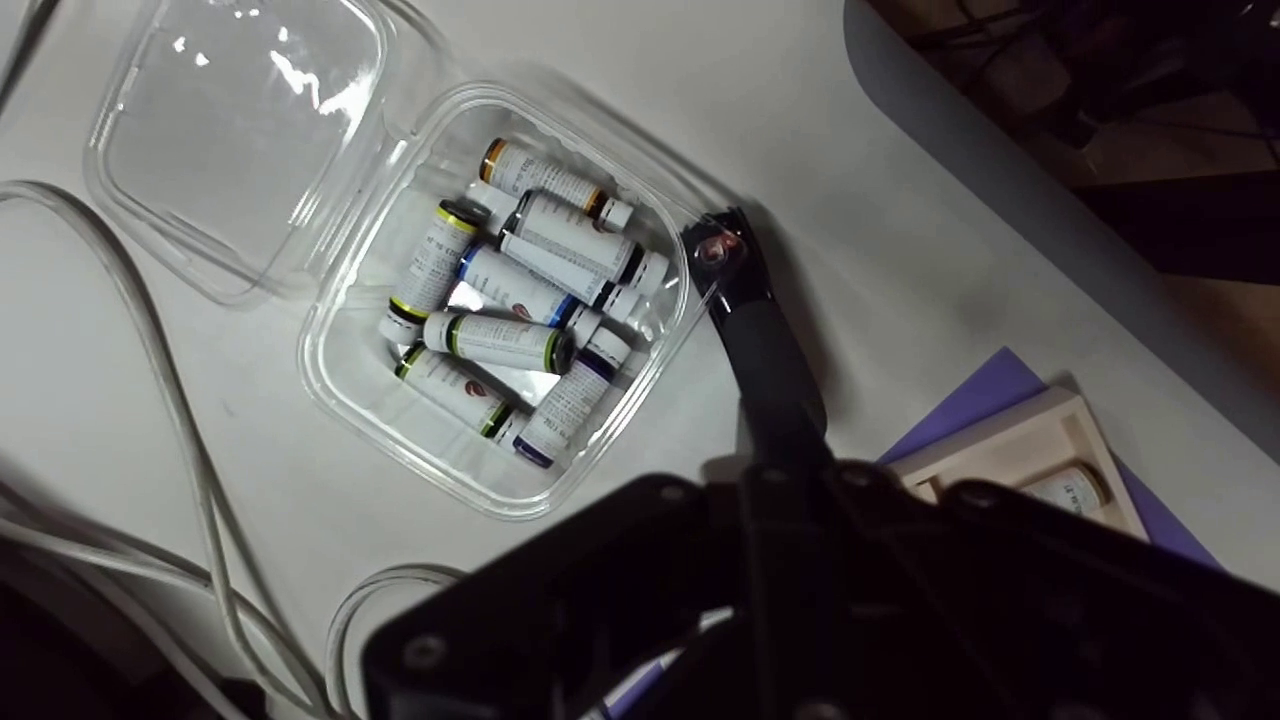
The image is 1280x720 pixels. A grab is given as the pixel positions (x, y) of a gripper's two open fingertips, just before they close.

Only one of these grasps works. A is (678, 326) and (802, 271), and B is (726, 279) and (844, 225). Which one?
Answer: A

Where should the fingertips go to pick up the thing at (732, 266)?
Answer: [[692, 328], [793, 285]]

